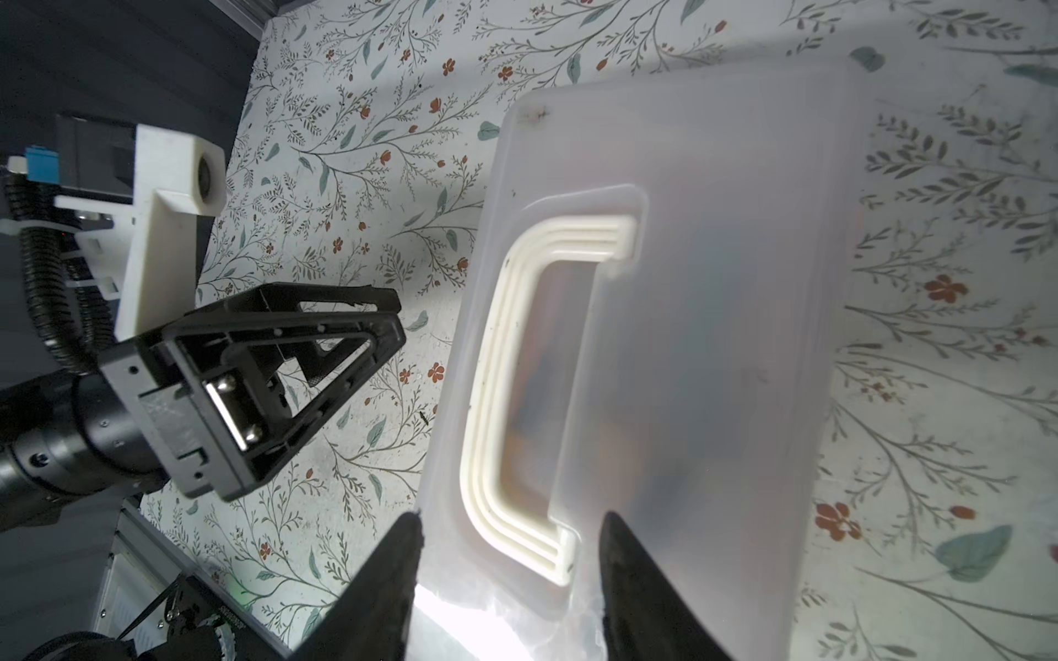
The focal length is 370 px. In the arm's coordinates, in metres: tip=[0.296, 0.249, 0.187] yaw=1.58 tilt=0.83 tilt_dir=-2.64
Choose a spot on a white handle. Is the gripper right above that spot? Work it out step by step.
White handle: at (527, 535)
Where the gripper would land: (566, 498)
Gap right in the image ≈ -0.018 m
Gap up in the image ≈ -0.015 m
Image right, in the arm's axes = (cos(yaw), sin(yaw)) = (cos(1.58), sin(1.58)) = (-0.009, 1.000)
Image up, in the arm's axes = (-sin(yaw), cos(yaw)) = (-1.000, -0.009)
Move = gap right · image right + gap up · image up = -0.018 · (-0.009, 1.000) + (-0.015) · (-1.000, -0.009) = (0.015, -0.018) m
Goal = tip + move = (0.296, 0.249) + (0.015, -0.018) = (0.311, 0.231) m
Distance to move = √(0.015² + (-0.018)²) = 0.023 m
Lined up (within 0.02 m)? 0.023 ≥ 0.02, so no
